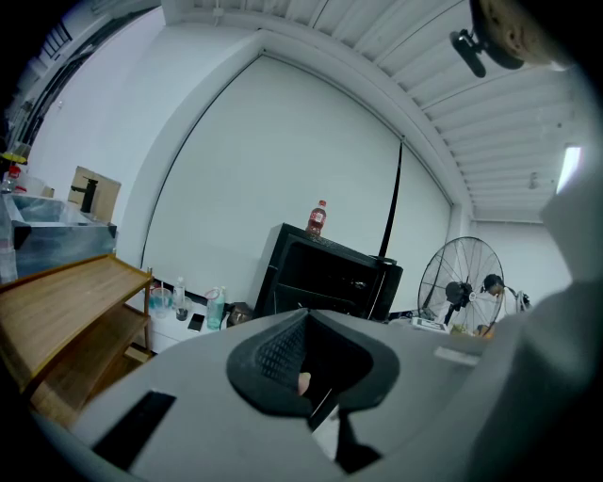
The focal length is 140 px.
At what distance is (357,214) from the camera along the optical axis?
3.520 feet

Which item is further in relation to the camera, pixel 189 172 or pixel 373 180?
pixel 373 180

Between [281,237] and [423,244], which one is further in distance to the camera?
[423,244]

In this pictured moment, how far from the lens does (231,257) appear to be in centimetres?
77.9

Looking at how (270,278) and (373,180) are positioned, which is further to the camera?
(373,180)

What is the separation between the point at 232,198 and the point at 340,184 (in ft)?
2.476

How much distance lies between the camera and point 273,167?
32.93 inches

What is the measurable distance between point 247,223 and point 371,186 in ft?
3.408

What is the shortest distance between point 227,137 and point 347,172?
0.886 m

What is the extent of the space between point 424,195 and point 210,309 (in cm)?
246.0

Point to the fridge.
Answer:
[331, 273]

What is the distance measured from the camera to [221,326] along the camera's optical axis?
0.694 meters

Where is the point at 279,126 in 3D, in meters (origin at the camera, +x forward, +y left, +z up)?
(0.830, 0.169, 0.795)

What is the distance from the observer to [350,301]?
1.611 feet

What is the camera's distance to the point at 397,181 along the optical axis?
4.114ft

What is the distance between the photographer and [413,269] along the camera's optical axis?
141.3cm

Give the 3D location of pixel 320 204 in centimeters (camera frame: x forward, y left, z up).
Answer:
(55.3, -6.9, 14.2)

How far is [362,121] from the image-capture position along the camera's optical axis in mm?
1083
